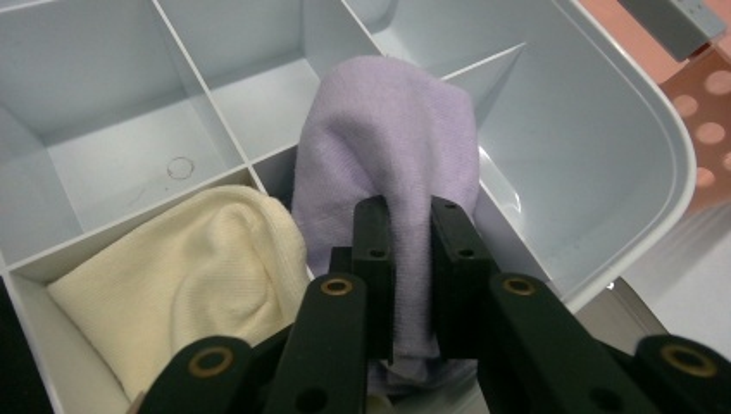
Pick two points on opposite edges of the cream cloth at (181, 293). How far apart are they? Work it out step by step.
Physical span ≈ 6.3 cm
Edges: (92, 345), (296, 229)
Span in pixels = sqrt((296 - 92)^2 + (345 - 229)^2) = 235 px
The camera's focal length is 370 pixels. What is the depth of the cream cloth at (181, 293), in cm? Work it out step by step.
Distance = focal length * physical span / span in pixels = 370 * 6.3 / 235 = 9.9 cm
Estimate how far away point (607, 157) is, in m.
0.137
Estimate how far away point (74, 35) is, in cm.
12.8
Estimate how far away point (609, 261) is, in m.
0.096
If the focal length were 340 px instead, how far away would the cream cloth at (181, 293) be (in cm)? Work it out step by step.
Distance = focal length * physical span / span in pixels = 340 * 6.3 / 235 = 9.1 cm
